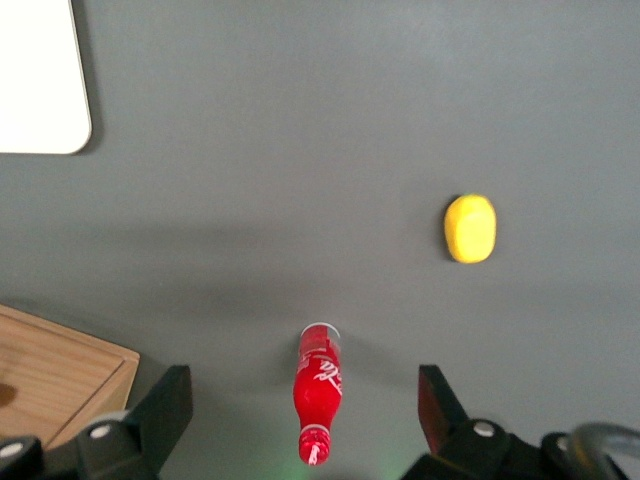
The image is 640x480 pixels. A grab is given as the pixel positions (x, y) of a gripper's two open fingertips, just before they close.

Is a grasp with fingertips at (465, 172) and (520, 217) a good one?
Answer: No

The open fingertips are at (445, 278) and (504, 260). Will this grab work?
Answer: No

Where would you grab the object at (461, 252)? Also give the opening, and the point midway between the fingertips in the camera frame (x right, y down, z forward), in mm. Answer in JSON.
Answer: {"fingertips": [[435, 238], [496, 219]], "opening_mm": 75, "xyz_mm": [168, -14, 459]}

